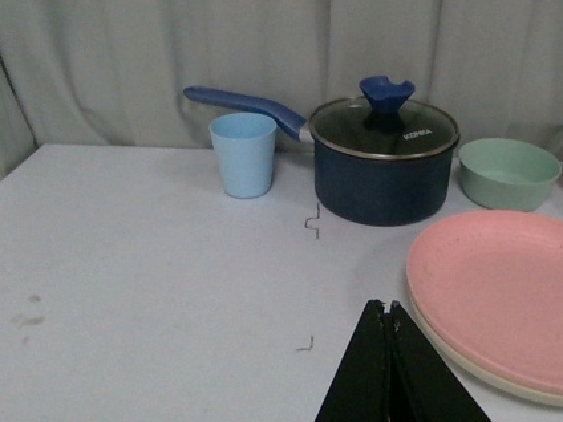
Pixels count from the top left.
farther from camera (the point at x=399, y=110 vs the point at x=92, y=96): The point at x=92, y=96.
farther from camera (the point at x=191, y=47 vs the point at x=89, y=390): The point at x=191, y=47.
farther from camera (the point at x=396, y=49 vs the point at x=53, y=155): The point at x=53, y=155.
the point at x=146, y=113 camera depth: 27.5 in.
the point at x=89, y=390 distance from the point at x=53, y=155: 16.6 in.
